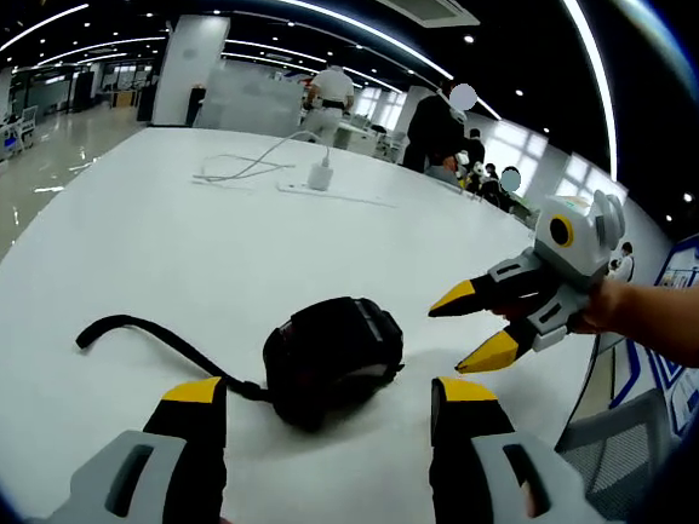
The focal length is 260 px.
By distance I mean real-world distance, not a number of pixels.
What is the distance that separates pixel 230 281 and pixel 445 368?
0.241 meters

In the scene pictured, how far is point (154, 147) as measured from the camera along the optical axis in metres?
0.492

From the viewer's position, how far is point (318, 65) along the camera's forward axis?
478.1 centimetres

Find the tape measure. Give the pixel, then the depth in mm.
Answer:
[331,352], 122 mm

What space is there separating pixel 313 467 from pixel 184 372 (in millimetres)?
113

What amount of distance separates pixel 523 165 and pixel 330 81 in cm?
461.4

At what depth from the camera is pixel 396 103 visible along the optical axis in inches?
212.02

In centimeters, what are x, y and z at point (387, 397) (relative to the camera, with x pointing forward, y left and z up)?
(19.3, -3.3, -11.4)

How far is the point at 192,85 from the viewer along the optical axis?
2.676 metres

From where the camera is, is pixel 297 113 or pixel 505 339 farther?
pixel 297 113

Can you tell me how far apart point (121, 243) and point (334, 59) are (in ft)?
20.475

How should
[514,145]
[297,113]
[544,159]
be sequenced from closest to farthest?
[297,113] → [544,159] → [514,145]

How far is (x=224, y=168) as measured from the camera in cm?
48.7

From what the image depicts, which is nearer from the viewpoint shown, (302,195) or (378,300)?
(378,300)

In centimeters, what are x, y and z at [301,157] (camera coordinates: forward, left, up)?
(74.2, 14.9, 32.5)

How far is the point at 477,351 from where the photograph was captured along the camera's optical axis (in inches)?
6.88

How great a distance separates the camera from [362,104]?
5.554 m

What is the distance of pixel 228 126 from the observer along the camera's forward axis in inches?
34.32
